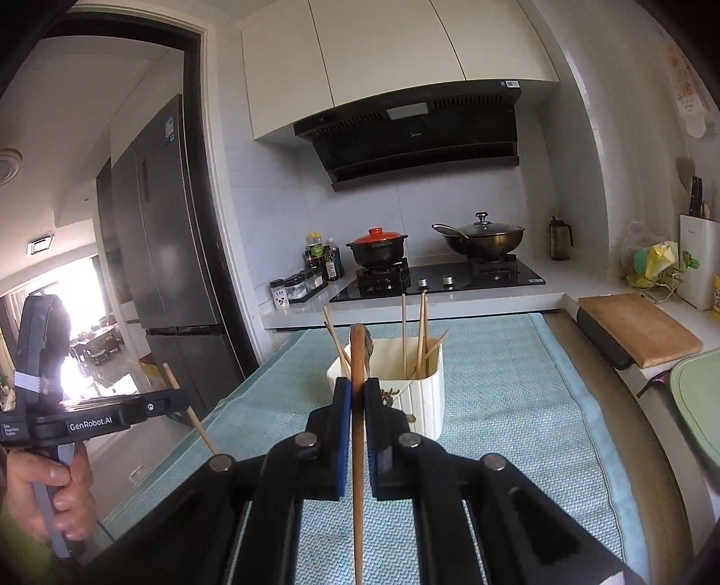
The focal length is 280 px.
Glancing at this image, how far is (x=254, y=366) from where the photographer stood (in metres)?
0.96

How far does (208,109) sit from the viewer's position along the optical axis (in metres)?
0.65

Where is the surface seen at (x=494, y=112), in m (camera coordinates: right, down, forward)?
(0.532, -0.764, 0.752)

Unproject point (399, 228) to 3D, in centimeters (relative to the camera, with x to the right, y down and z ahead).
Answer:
(19.9, -38.1, 121.7)

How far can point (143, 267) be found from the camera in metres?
1.05

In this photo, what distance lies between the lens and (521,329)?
1.898ft

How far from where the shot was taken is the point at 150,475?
303mm

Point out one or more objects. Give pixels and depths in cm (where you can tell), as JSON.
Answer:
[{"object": "fridge", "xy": [171, 243], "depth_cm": 91.4}, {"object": "darker brown chopstick", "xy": [358, 450]}, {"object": "wooden cutting board", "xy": [639, 326]}]

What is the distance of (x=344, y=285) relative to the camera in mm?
1139

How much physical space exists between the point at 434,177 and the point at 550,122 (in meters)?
0.60

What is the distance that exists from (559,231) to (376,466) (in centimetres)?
119.0

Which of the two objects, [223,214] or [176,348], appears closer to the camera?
[223,214]

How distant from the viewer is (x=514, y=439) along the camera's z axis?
0.31 m

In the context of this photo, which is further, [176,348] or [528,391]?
[176,348]

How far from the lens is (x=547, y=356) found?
0.46 metres

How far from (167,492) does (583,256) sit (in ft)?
4.30

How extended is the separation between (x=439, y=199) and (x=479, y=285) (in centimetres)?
54.0

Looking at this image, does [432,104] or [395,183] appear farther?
[395,183]
